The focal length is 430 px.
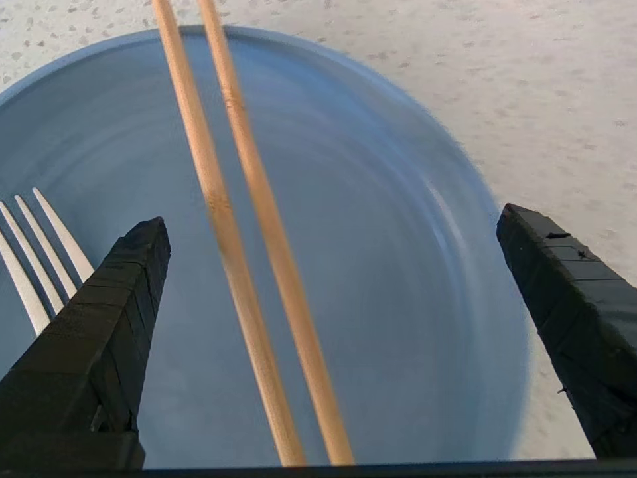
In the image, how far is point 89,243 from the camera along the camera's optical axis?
5.86 inches

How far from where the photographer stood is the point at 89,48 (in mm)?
138

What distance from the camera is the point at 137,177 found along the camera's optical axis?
0.504ft

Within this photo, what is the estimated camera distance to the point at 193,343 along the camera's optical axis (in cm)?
15.3

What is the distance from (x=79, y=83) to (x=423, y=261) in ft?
0.442

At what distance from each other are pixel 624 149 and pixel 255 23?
0.161 meters

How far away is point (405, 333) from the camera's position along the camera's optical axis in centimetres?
15.8

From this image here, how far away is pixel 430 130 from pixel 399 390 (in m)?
0.093

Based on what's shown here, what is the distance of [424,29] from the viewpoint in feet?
0.589

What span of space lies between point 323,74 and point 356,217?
0.170ft

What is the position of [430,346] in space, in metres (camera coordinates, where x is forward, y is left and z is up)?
(0.157, -0.040, -0.039)

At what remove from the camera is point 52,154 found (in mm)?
145

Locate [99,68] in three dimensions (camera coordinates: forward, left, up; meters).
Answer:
(0.141, 0.074, 0.058)

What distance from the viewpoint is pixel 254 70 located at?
15.4 centimetres
